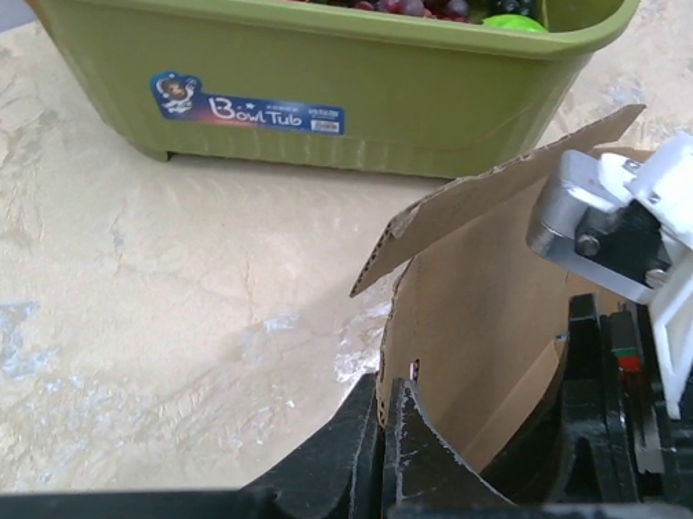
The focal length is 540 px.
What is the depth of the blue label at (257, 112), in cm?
33.2
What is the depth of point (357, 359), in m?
0.370
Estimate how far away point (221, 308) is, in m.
0.370
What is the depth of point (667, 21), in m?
0.578
